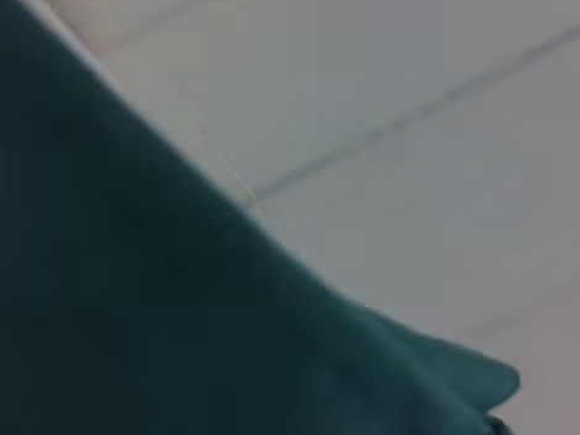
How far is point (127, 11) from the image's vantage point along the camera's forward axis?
0.89 metres

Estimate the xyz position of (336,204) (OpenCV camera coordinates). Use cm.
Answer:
(7.0, -2.0, 113.6)

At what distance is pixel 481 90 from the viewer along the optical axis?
111.8cm

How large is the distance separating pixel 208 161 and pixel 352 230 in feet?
0.78

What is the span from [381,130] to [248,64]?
0.850 ft

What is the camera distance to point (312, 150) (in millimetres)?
1155

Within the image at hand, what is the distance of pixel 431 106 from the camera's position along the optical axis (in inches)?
44.61

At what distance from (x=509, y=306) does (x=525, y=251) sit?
8.1 cm

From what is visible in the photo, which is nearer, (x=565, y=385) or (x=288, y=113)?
(x=565, y=385)

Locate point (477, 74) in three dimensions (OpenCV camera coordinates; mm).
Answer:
(274, -210, 1103)

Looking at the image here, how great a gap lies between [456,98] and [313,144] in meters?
0.22

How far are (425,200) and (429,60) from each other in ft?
0.67

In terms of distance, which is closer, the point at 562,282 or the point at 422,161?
the point at 562,282

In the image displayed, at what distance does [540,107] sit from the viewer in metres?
1.09

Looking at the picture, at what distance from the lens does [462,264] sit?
3.307ft

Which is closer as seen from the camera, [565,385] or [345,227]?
[565,385]

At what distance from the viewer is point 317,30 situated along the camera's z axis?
1.00 metres

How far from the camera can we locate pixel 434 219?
1.06m

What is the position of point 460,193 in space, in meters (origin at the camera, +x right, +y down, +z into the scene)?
(0.240, -0.034, 1.064)

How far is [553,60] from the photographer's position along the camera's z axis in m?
1.10

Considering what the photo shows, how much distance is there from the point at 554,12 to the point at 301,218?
47.1 cm
